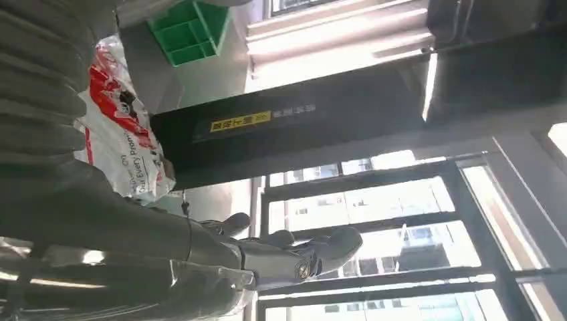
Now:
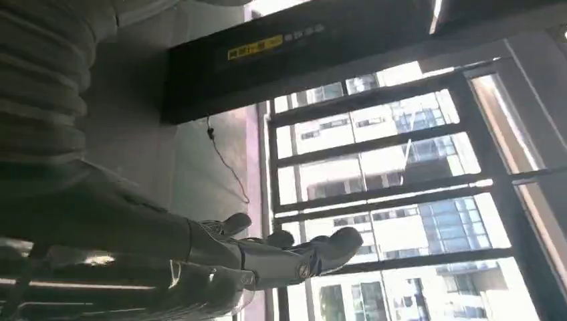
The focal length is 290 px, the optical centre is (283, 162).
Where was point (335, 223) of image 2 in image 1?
[326, 311]
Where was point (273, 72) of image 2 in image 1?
[257, 148]
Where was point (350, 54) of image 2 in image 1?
[340, 136]
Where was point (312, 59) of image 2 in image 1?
[300, 137]
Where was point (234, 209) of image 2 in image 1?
hidden
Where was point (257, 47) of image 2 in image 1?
[244, 122]
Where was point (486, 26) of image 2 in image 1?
[485, 119]
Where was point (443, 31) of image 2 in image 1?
[440, 121]
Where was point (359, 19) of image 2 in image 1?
[352, 102]
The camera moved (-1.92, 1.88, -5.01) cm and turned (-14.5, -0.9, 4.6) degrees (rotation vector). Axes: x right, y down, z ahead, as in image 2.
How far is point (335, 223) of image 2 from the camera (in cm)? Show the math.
Same point in image 1: (326, 311)
Lens distortion: small
Without the rotation = (326, 311) rotated by (14.5, 0.9, -4.6) degrees = (335, 224)
Disparity in y = 224 - 223 = 1 px, too small to triangulate
Estimated depth ≈ 264.6 cm
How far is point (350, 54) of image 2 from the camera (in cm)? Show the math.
Same point in image 1: (340, 136)
Lens distortion: small
Without the rotation = (340, 136) rotated by (14.5, 0.9, -4.6) degrees = (343, 53)
Disparity in x = 343 - 350 = -7 px, too small to triangulate
Estimated depth ≈ 39.7 cm
